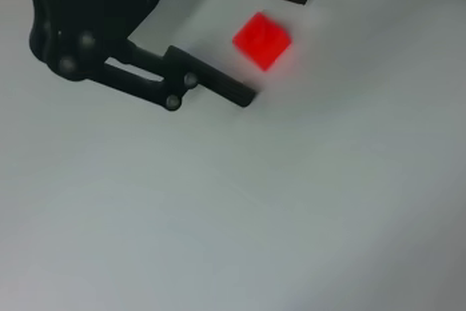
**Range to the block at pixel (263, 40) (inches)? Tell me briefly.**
In this image, the depth of the block at pixel (263, 40) is roughly 11.9 in.

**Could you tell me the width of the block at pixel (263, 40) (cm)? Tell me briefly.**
The width of the block at pixel (263, 40) is 1.8 cm.

